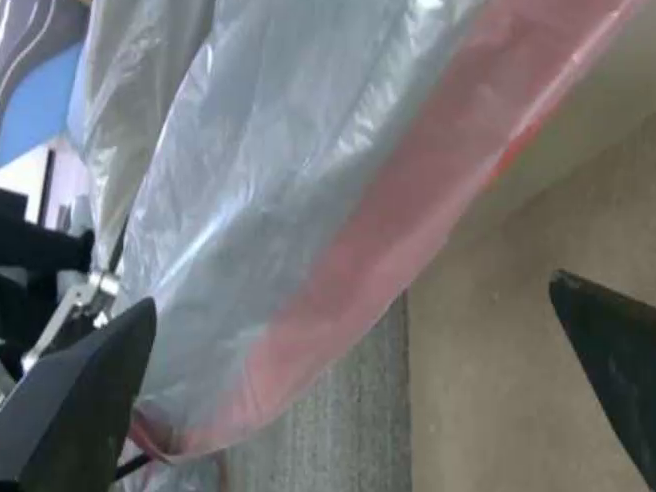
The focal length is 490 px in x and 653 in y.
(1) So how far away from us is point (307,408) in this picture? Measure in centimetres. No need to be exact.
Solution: approx. 81 cm
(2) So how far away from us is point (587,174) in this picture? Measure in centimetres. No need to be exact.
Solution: approx. 48 cm
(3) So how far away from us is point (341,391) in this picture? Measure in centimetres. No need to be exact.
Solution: approx. 75 cm
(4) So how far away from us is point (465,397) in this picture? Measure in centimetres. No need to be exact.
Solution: approx. 56 cm
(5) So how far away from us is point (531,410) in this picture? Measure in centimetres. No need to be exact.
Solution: approx. 49 cm
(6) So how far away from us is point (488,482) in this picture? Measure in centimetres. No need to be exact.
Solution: approx. 52 cm
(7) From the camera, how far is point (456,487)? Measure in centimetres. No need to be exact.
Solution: approx. 55 cm
